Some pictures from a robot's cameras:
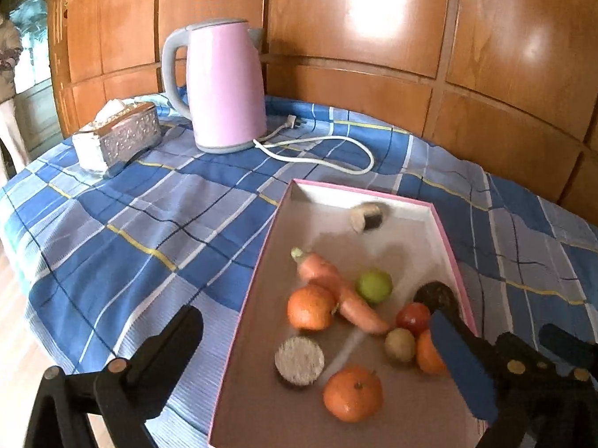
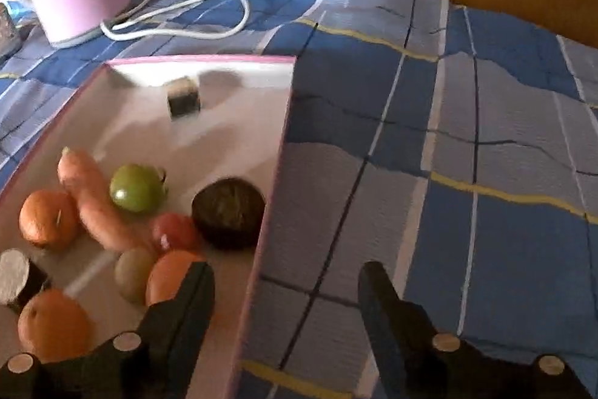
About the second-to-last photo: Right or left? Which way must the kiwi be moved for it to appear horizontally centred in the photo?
left

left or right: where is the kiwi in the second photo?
left

